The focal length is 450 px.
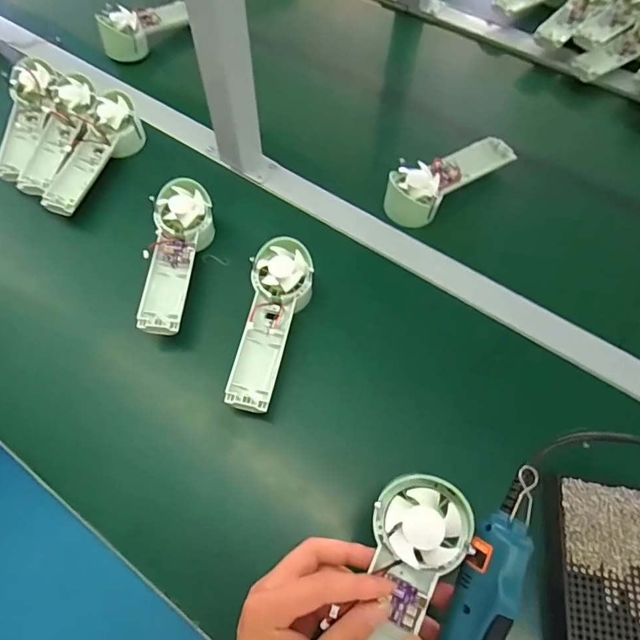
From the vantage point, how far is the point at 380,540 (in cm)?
30.8

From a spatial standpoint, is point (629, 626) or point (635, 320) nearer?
point (629, 626)

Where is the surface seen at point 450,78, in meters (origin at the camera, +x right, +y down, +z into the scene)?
(0.229, -0.428, 0.828)

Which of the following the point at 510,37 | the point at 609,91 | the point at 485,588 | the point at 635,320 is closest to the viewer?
the point at 485,588

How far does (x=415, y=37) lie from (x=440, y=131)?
0.552 feet

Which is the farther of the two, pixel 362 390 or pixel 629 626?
pixel 362 390

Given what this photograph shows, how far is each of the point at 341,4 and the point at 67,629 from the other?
6.639 feet

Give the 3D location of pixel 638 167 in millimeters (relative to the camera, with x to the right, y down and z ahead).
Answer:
(482, -230, 715)

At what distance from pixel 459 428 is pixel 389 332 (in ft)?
0.57

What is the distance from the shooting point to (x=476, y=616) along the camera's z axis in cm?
28.2

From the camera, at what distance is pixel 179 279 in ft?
1.55

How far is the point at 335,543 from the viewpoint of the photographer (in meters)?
0.32

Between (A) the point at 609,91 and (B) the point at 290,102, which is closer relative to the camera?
(A) the point at 609,91

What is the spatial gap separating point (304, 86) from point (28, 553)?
1944 mm

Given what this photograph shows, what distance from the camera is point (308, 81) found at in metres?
1.98

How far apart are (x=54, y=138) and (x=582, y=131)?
758mm

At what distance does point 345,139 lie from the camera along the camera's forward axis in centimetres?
212.0

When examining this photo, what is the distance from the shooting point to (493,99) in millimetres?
799

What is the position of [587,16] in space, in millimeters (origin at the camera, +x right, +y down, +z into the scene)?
(388, -440, 691)

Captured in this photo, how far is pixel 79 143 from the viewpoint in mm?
556

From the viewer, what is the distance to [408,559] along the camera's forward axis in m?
0.29

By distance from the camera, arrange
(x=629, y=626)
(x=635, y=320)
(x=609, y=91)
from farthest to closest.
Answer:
(x=635, y=320)
(x=609, y=91)
(x=629, y=626)

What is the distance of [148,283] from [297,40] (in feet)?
5.67
